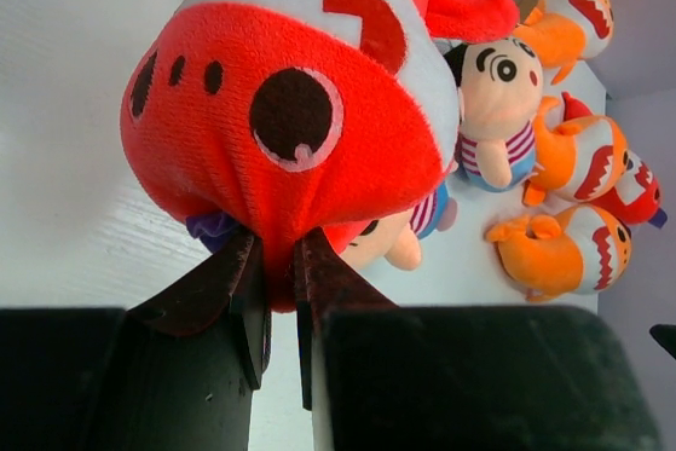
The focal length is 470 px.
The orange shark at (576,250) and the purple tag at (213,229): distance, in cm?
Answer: About 56.9 cm.
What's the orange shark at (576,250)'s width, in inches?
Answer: Somewhere near 3.7 in.
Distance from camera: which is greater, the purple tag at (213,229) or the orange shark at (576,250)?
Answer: I'd go with the orange shark.
